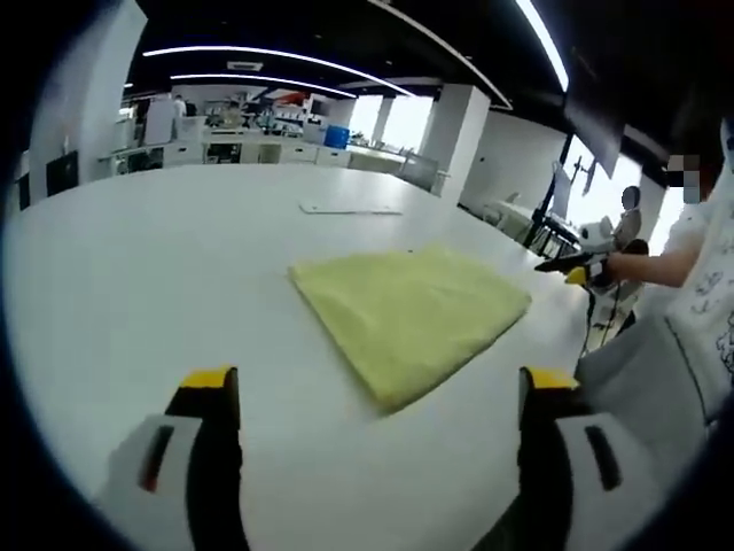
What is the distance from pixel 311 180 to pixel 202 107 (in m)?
6.776

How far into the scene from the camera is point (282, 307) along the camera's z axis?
0.252m

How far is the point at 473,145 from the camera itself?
13.600 feet

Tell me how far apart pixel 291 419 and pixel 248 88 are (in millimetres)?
7452

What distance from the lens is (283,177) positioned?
75.8cm

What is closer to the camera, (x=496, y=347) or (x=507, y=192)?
(x=496, y=347)

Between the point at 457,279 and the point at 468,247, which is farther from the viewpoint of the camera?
the point at 468,247

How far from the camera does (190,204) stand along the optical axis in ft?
1.345

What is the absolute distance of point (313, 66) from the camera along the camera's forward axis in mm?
4457

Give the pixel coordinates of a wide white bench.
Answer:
(139,263)

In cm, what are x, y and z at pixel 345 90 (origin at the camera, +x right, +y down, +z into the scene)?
(-99.5, -564.6, 610.8)

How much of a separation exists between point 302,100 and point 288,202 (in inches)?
281.72

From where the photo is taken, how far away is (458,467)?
0.446ft

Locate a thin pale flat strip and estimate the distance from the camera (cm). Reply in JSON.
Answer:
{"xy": [350, 208], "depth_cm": 60.6}

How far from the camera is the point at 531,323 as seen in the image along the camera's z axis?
0.351 m

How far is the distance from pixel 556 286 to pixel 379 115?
278.86 inches

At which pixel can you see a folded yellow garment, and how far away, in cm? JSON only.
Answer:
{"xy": [410, 311], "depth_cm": 29.7}

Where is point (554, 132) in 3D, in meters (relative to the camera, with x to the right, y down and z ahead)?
(3.616, -2.758, 3.327)

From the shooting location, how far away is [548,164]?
3.615 meters

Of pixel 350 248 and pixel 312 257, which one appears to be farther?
pixel 350 248
